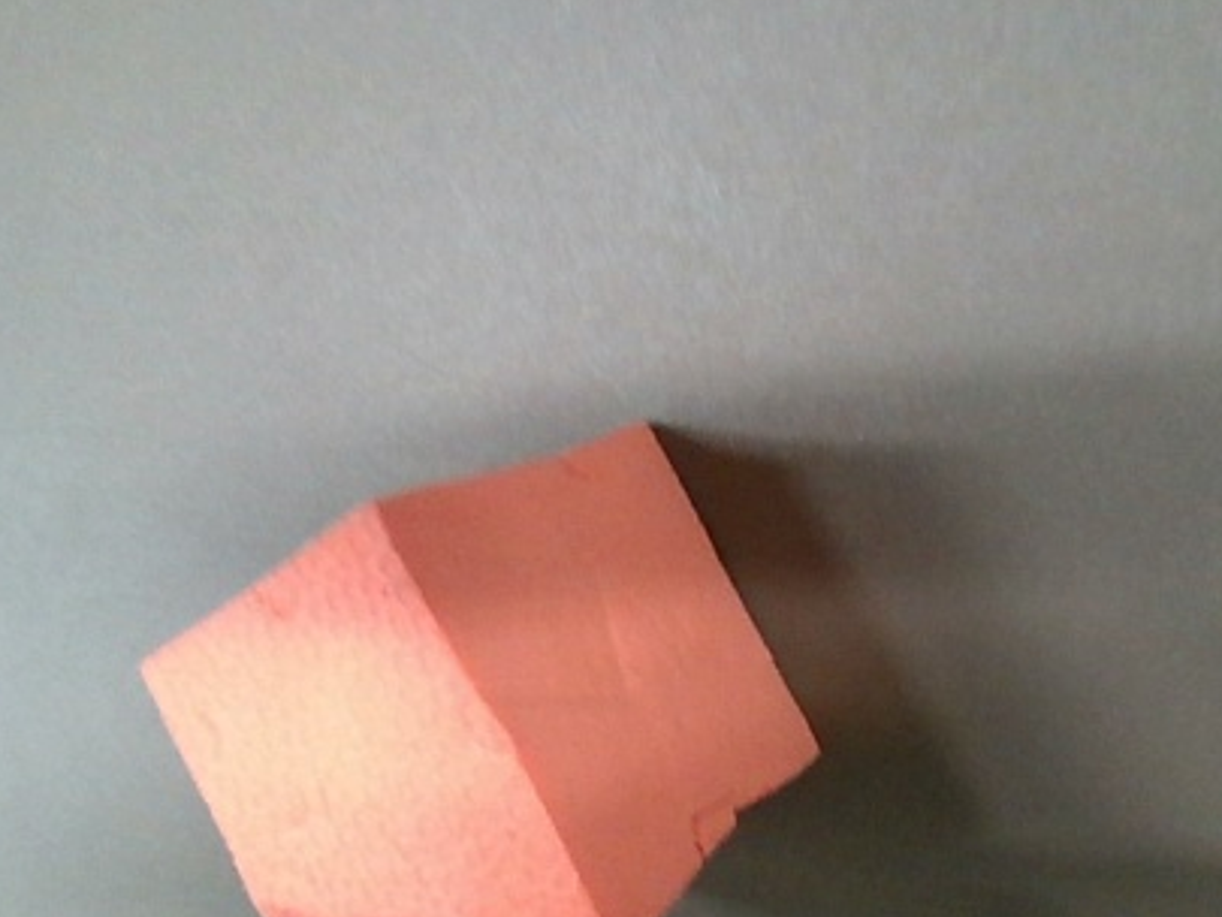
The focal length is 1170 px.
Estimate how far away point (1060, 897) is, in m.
0.17
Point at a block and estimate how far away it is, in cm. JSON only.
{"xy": [472, 734], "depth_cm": 13.1}
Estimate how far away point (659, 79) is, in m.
0.17
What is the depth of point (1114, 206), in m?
0.14
